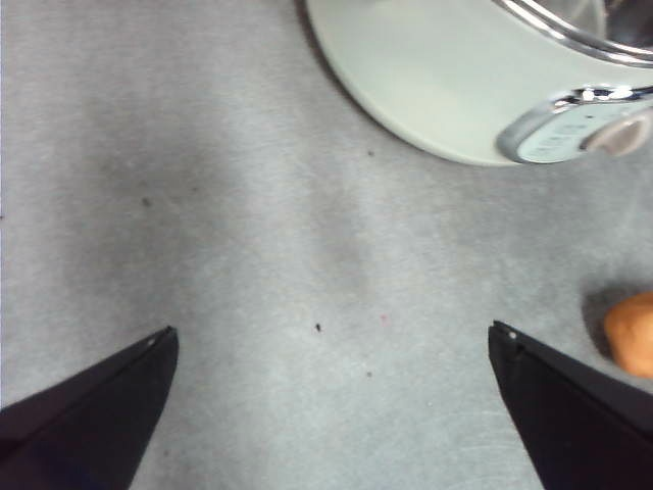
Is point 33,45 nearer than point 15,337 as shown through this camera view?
No

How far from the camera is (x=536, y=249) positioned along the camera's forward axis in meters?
0.333

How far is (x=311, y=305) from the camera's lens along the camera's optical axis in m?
0.282

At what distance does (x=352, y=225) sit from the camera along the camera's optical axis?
11.88 inches

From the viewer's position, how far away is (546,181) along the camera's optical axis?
0.349 m

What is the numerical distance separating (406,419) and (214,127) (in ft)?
0.709

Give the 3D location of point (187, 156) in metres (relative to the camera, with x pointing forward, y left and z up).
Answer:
(0.284, 0.090, 0.054)

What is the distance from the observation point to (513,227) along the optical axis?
0.333 meters

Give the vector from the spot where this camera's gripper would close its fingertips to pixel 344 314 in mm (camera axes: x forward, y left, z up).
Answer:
(154, -6, -16)

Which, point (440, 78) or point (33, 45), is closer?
point (440, 78)

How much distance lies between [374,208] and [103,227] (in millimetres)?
164

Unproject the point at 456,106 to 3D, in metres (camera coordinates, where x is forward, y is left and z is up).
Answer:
(0.250, -0.066, 0.075)

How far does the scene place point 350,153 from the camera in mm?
313

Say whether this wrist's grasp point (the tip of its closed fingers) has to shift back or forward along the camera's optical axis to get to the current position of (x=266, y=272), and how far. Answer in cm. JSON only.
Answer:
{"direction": "forward", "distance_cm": 14.8}

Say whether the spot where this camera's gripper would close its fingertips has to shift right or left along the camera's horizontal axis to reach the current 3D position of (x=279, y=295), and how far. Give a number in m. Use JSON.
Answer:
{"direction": "left", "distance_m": 0.033}

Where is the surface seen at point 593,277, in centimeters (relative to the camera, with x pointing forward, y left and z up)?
(34.0, -18.9, -2.3)

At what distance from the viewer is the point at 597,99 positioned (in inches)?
8.72

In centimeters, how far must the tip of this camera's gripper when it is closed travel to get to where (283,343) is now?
14.7

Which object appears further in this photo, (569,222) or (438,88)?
(569,222)

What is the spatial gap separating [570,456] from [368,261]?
8.14 inches

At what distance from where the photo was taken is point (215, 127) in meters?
0.293

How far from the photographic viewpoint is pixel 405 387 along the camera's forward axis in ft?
0.936

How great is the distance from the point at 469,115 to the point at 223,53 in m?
0.166

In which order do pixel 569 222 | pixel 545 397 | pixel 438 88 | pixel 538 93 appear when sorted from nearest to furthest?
pixel 545 397, pixel 538 93, pixel 438 88, pixel 569 222

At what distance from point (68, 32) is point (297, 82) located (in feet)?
0.466

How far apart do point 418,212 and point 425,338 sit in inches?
3.31

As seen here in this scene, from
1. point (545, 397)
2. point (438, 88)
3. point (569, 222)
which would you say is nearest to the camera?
point (545, 397)
